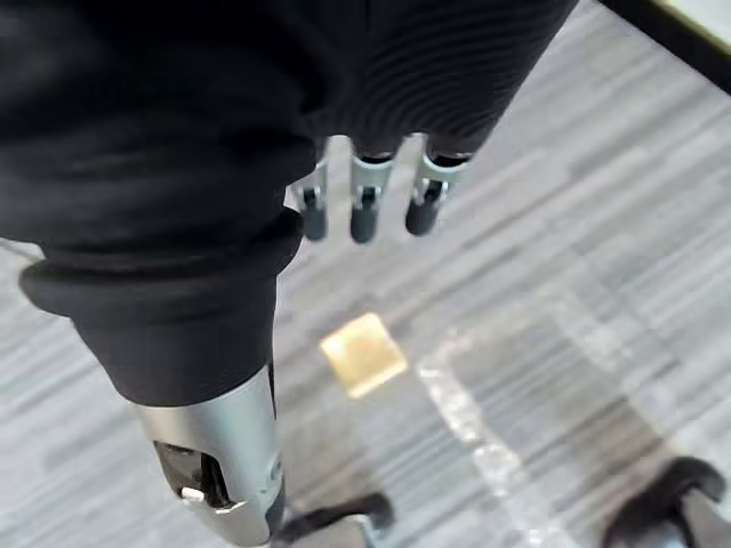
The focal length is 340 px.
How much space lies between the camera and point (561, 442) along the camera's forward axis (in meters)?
0.527

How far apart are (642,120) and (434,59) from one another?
33.21 inches

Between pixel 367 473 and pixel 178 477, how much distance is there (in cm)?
41.4

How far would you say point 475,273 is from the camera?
61.6 centimetres

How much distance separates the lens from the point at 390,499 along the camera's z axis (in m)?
0.534

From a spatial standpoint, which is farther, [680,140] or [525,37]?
[680,140]

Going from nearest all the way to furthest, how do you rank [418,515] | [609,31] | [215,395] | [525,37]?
[525,37] → [215,395] → [418,515] → [609,31]

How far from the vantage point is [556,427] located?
0.534 meters

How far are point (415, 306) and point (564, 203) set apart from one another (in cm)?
33.3

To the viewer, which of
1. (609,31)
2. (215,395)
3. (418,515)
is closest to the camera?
(215,395)

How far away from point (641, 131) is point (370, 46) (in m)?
0.836

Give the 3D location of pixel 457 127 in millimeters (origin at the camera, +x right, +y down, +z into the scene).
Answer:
(24, -38, 81)

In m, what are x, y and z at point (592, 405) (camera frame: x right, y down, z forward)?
(0.367, 0.184, 0.537)

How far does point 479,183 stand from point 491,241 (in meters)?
0.123

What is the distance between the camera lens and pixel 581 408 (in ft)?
1.762

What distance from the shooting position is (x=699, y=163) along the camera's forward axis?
0.618 metres

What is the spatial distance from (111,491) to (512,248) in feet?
2.715

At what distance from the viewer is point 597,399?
538 mm

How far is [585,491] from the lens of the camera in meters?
0.505

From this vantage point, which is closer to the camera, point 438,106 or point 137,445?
point 438,106

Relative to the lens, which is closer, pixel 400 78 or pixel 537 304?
pixel 400 78

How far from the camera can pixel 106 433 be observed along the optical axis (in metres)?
0.629

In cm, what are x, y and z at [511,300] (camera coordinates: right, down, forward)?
(26.7, 2.3, 59.7)
